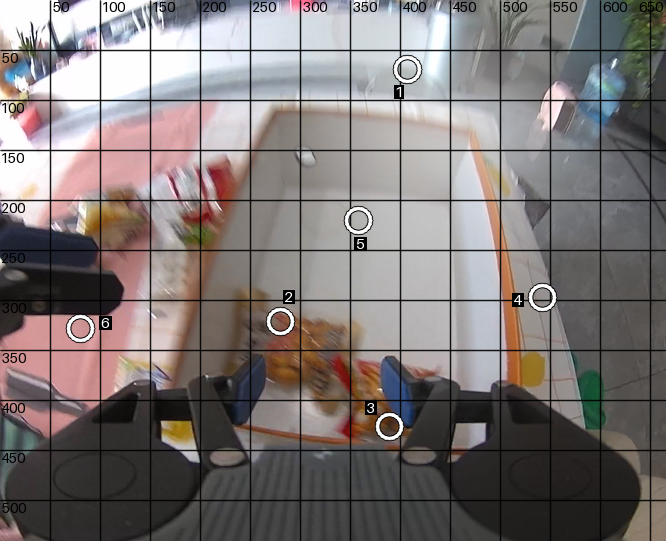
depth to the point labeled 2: 29.0 centimeters
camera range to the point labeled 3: 24.9 centimeters
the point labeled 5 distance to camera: 37.5 centimeters
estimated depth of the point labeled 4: 33.7 centimeters
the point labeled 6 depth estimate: 29.7 centimeters
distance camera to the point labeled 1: 148.5 centimeters
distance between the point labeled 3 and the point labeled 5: 22.8 centimeters
